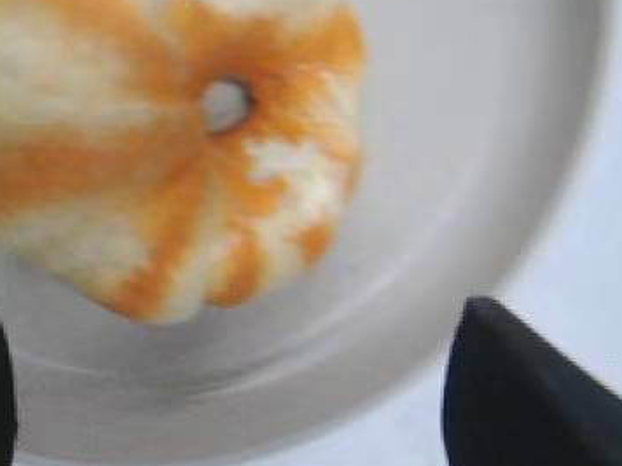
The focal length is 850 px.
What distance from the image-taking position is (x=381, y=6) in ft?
0.759

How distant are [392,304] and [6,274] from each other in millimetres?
106

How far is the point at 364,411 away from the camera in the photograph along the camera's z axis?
23.8 centimetres

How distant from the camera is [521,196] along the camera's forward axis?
24.6cm

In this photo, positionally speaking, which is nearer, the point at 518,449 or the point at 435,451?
the point at 518,449

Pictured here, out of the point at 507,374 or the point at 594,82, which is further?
the point at 594,82

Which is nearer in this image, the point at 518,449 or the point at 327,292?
the point at 518,449

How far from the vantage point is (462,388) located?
0.117 metres

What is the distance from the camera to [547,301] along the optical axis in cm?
25.7

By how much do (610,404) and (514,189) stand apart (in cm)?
15.6

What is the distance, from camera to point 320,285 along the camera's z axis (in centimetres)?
24.3

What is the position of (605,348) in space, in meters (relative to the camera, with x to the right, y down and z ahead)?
(0.087, 0.034, 0.266)

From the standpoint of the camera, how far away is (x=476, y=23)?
0.238 m

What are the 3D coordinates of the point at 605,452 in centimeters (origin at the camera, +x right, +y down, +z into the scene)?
(2.7, 2.1, 8.4)

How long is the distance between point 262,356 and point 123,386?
4.0 cm

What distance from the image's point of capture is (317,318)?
243 mm

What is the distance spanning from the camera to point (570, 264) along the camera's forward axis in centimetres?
25.6

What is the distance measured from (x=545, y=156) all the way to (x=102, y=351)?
13.5cm

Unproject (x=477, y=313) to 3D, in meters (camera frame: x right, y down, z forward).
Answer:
(0.022, 0.010, 0.115)

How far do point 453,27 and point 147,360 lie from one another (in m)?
0.125

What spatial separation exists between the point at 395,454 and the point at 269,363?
0.152 ft
